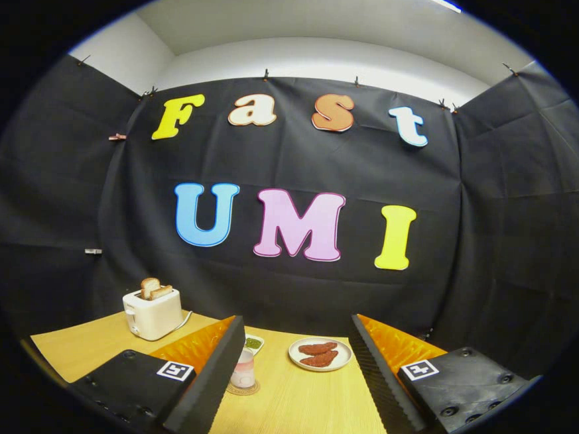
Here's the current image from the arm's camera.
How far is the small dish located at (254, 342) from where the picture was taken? I'd estimate 0.607 m.
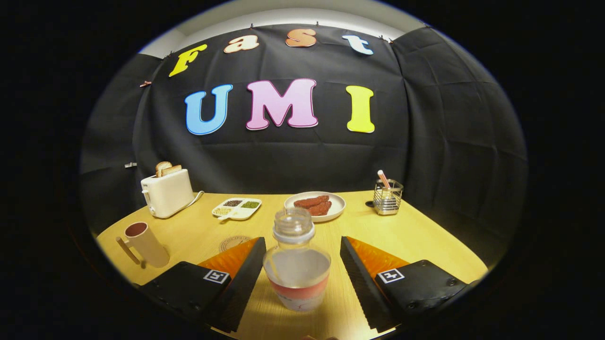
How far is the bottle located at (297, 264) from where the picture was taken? I'd estimate 0.106 m.
